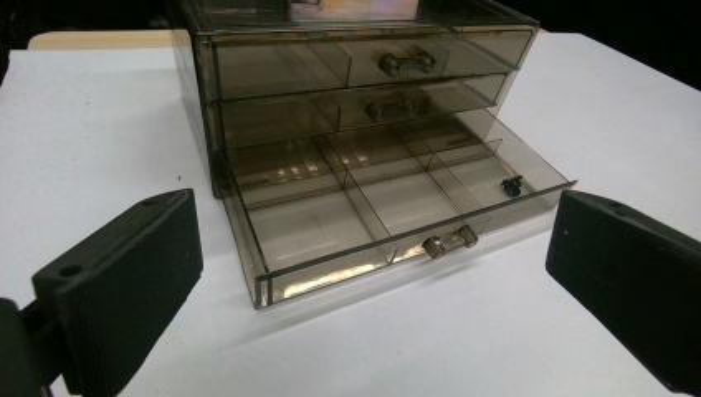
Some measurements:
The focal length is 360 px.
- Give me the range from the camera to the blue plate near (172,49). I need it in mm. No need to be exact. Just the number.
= Can't see any blue plate
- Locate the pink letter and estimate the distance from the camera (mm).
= Not in view
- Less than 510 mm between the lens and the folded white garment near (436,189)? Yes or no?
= Not in frame
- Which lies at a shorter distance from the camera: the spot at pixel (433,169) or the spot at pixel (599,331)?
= spot at pixel (599,331)
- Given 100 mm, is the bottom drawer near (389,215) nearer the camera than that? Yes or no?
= No
